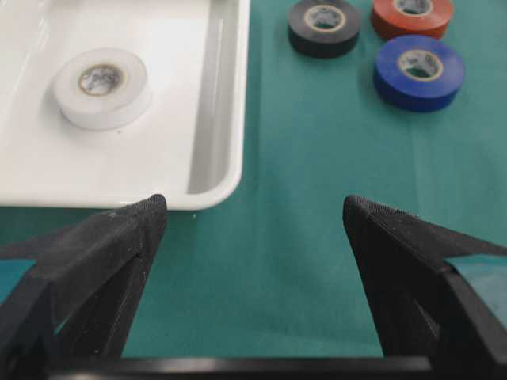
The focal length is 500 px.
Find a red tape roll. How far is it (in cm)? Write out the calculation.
Position in the image: (394, 17)
Edges: (371, 19), (451, 19)
Apparent size = 451 - 371 = 80 px
Real size ≈ 7.1 cm
Depth = focal length · real size / apparent size = 500 · 7.1 / 80 = 44.4 cm
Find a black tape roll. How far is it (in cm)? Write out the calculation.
Position in the image: (325, 27)
Edges: (289, 28), (360, 28)
Apparent size = 360 - 289 = 71 px
Real size ≈ 6.4 cm
Depth = focal length · real size / apparent size = 500 · 6.4 / 71 = 45.1 cm
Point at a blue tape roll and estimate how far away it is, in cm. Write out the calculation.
Position in the image: (420, 73)
Edges: (374, 68), (463, 79)
Apparent size = √((463 - 374)² + (79 - 68)²) = 90 px
Real size ≈ 7.3 cm
Depth = focal length · real size / apparent size = 500 · 7.3 / 90 = 40.6 cm
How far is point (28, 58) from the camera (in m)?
0.46
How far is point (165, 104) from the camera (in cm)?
42.8
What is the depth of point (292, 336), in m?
0.32
